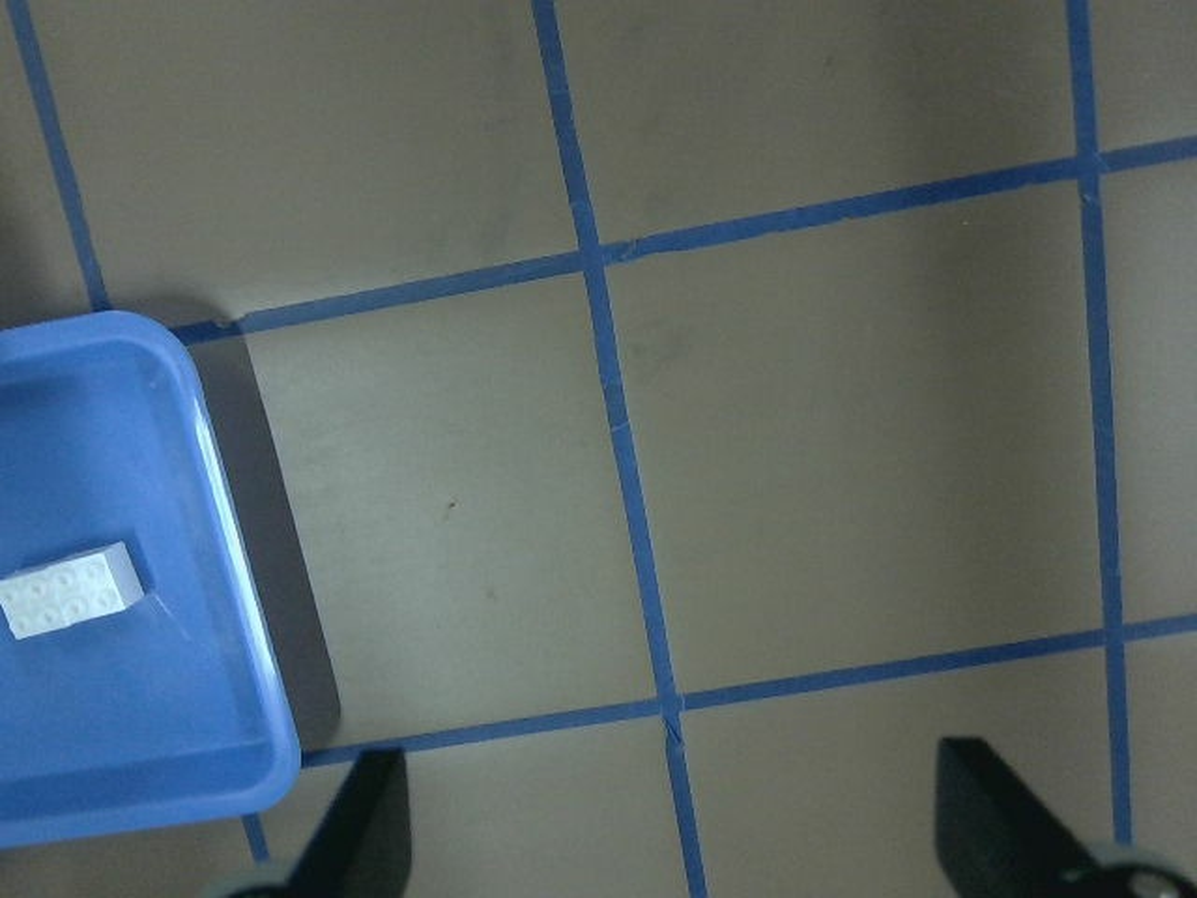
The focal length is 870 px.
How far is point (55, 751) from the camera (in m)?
0.48
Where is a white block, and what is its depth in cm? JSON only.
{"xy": [94, 584], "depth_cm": 44.2}
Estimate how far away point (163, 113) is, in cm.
41.0
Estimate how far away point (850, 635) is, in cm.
46.2
